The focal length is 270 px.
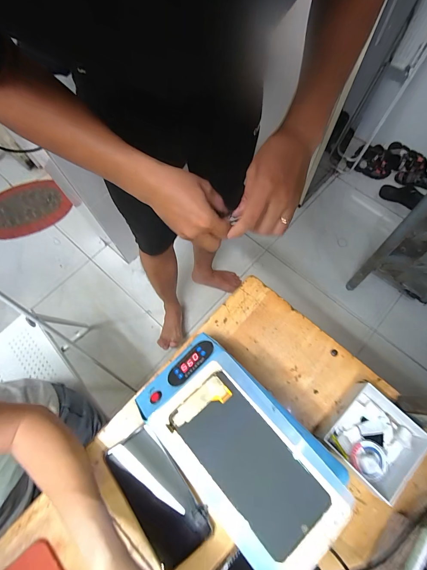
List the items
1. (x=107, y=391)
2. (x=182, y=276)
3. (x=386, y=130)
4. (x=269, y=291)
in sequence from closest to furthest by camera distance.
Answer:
(x=269, y=291) < (x=107, y=391) < (x=182, y=276) < (x=386, y=130)

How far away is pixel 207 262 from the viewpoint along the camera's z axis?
108.1cm

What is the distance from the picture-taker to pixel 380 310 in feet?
3.71

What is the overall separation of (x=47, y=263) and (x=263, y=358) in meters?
1.21

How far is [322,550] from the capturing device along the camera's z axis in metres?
0.22

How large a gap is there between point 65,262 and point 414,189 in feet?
5.56

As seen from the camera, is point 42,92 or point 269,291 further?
point 269,291

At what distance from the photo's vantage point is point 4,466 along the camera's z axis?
411 mm

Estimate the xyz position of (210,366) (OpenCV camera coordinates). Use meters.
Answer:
(-0.003, 0.090, 0.285)

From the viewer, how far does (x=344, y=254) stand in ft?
4.22

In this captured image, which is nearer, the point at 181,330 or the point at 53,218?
the point at 181,330

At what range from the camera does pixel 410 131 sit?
50.07 inches

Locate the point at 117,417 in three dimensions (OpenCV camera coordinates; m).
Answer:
(-0.142, 0.198, 0.386)

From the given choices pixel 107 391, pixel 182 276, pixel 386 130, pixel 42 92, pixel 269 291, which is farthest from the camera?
pixel 386 130

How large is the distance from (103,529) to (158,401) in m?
0.13

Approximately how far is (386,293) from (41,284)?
153.7 centimetres

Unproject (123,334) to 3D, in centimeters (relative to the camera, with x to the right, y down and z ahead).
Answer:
(-38.2, 21.8, 113.5)

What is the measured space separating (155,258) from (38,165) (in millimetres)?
984

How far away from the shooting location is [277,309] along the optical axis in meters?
0.44

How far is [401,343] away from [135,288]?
1.18m

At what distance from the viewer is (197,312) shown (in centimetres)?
118.1

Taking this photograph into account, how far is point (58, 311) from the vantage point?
1165 millimetres

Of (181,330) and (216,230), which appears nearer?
(216,230)
